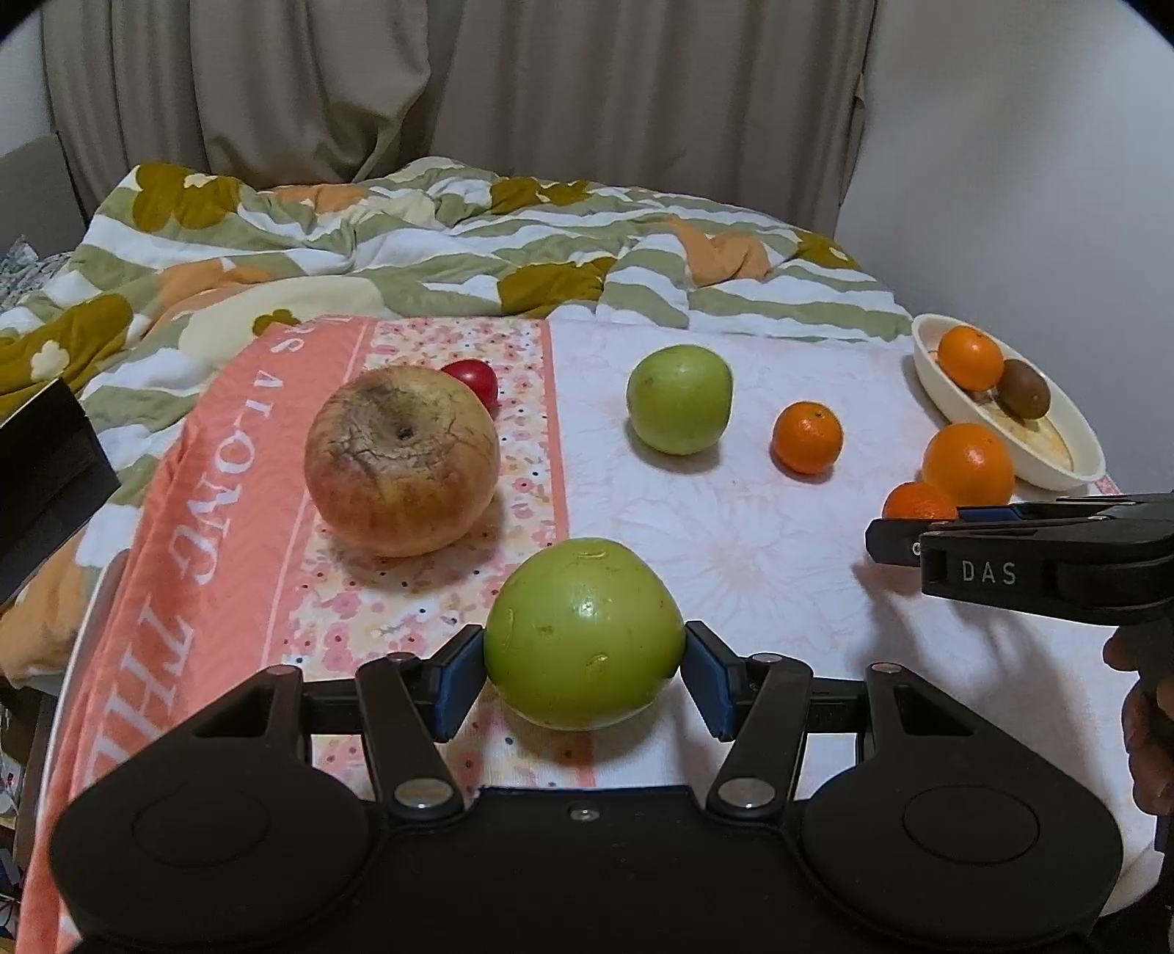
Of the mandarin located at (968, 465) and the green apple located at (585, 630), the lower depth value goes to the green apple.
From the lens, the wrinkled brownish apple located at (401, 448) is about 17.1 cm away.
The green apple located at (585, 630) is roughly 5.1 cm across.
